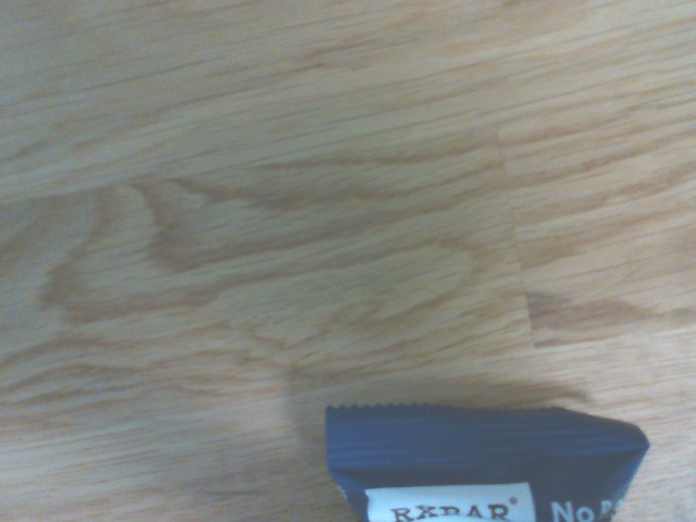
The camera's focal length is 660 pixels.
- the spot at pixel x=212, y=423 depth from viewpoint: 0.15 m
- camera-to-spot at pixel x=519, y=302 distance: 0.15 m
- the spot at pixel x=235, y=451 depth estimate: 0.15 m
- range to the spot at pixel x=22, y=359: 0.15 m
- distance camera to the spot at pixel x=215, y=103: 0.15 m
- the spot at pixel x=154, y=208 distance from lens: 0.15 m
